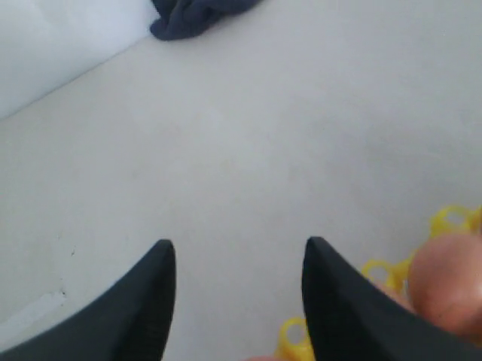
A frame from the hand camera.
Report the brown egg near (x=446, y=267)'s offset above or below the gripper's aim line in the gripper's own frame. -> 2.3 centimetres down
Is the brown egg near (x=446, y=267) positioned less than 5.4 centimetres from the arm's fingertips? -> no
